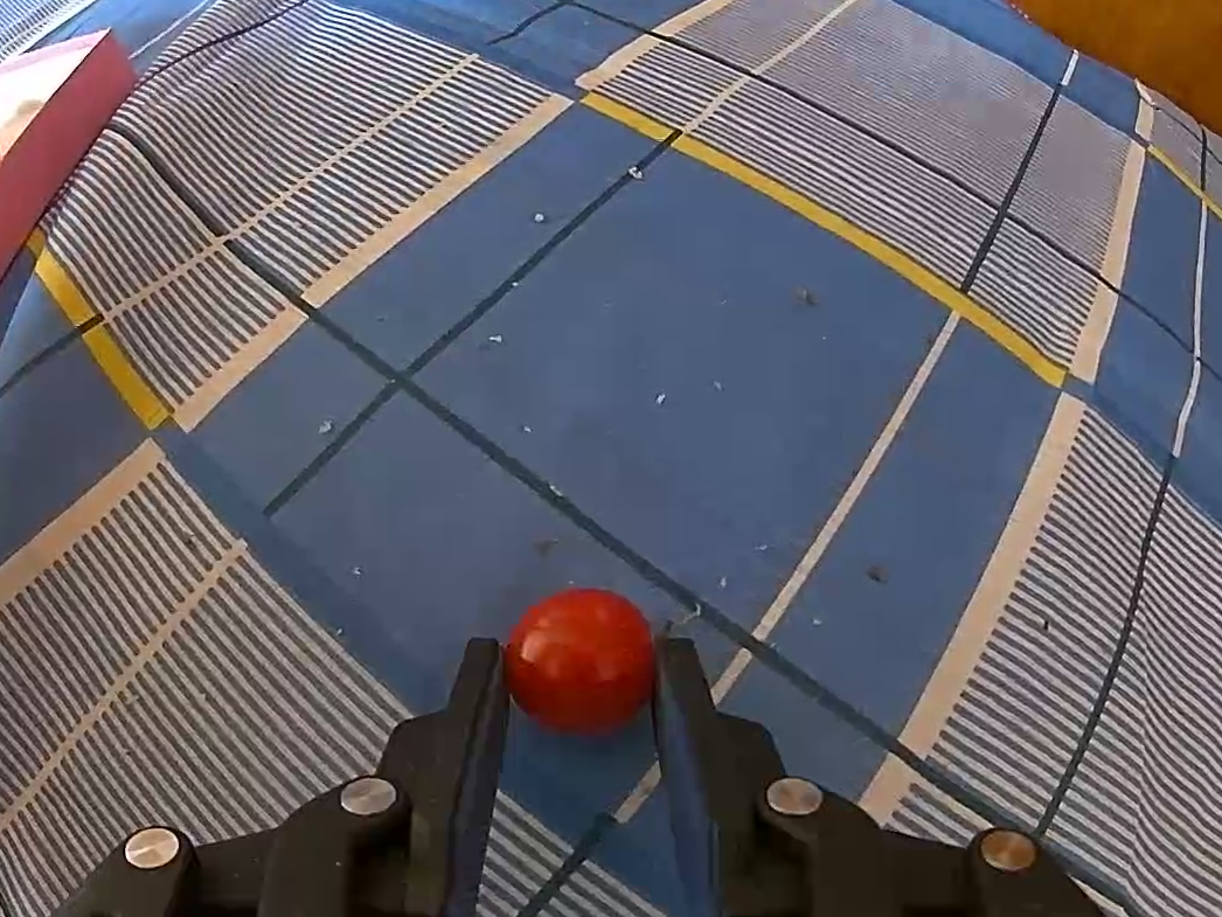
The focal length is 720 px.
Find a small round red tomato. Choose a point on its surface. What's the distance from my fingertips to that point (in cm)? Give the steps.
Where the fingertips would meet: pixel (584, 666), depth ≈ 12.9 cm
Small round red tomato: pixel (577, 655), depth ≈ 11.3 cm
Forward = object depth − fingertip depth = 11.3 − 12.9 = -1.6 cm
Right of the fingertips ≈ -0.1 cm
Down from the fingertips ≈ -0.6 cm
Total distance = √(forward² + right² + down²) = √((-1.6)² + (-0.1)² + (-0.6)²) = 1.7 cm
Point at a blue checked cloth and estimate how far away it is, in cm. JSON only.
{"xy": [525, 229], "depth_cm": 18.3}
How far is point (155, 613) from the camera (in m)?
0.136
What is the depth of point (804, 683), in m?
0.132
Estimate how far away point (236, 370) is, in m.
0.163
